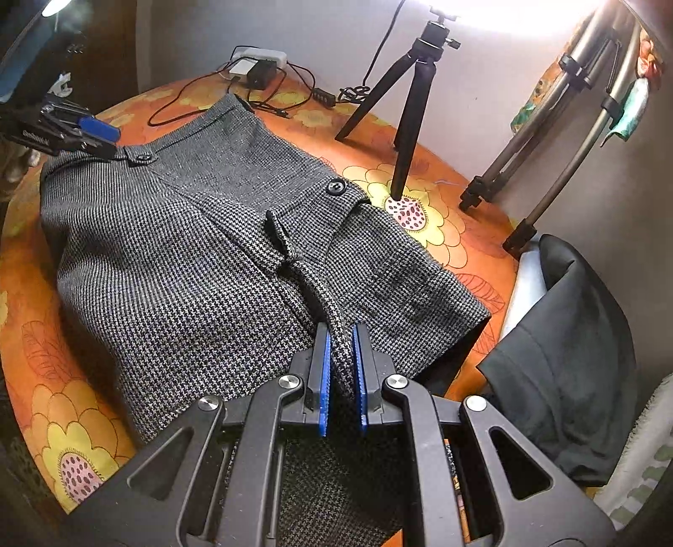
How much distance separates the camera from the spot at pixel column 367, row 296?
(a) 19 cm
(b) 80 cm
(c) 30 cm
(d) 49 cm
(a)
Taking the spot at pixel column 388, row 82 as the reference, how far behind it is the spot at pixel column 330, row 115 in depth?
(a) 14 cm
(b) 6 cm
(a)
Checking: how far is the spot at pixel column 408, row 288 from my camera right now?
(a) 31 cm
(b) 52 cm
(c) 18 cm
(d) 88 cm
(c)
depth of the spot at pixel column 426, row 315
(a) 25 cm
(b) 17 cm
(b)
